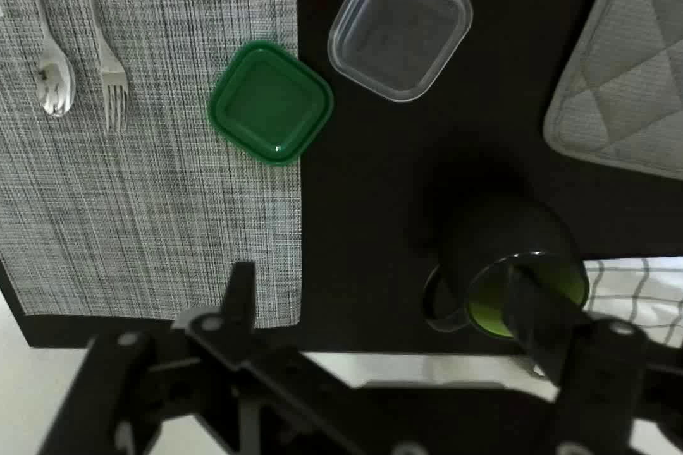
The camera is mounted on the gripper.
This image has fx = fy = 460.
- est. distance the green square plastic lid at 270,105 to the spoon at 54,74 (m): 0.182
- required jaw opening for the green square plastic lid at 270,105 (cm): 9.1
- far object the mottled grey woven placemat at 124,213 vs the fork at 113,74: mottled grey woven placemat
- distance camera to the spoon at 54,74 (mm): 387
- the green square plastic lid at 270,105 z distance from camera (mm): 391
